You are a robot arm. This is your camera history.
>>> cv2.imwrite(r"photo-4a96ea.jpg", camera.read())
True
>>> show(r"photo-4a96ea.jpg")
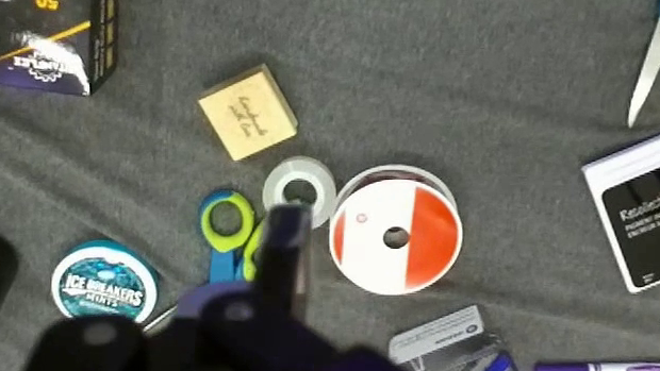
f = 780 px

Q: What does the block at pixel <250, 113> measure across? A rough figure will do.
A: 5 centimeters.
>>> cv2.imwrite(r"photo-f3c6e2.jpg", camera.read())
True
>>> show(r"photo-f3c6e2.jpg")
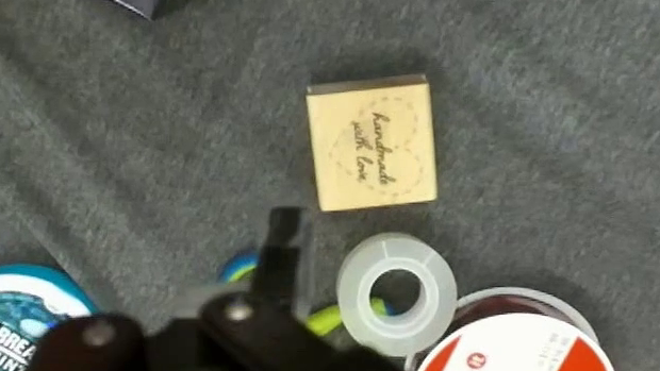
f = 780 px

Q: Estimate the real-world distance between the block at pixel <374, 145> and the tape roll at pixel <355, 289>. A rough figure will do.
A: 7 centimeters.
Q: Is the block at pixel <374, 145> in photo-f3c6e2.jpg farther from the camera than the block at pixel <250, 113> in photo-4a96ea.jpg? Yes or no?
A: No.
